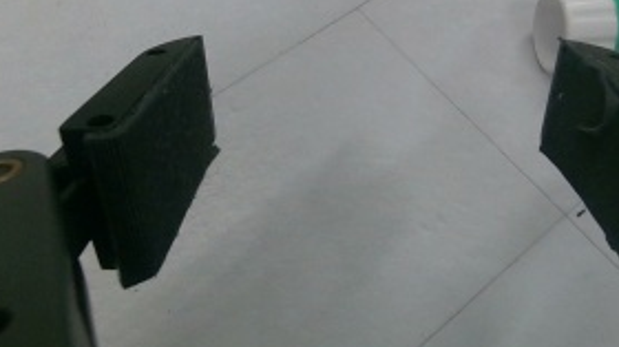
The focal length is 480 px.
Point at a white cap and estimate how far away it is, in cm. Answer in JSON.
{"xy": [575, 9], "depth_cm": 13.4}
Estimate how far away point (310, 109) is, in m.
0.15
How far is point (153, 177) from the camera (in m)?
0.08
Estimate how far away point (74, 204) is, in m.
0.07
